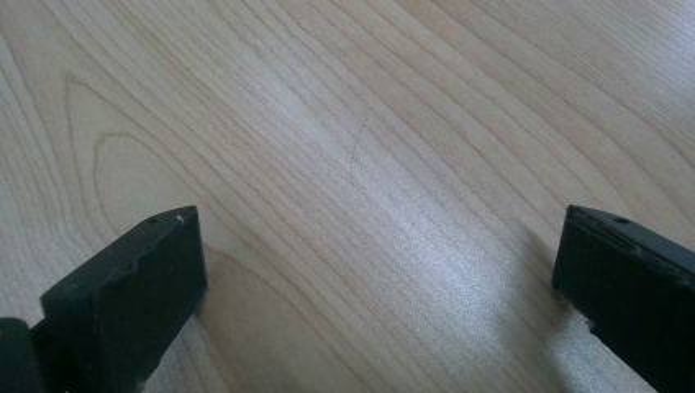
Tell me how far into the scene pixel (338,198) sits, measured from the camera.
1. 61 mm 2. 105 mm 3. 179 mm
2. 105 mm
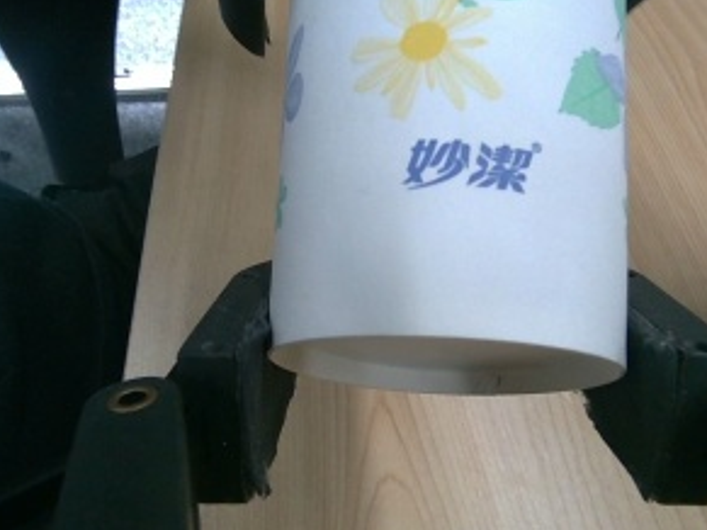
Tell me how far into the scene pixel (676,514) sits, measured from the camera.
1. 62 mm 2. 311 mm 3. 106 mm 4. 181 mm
4. 181 mm
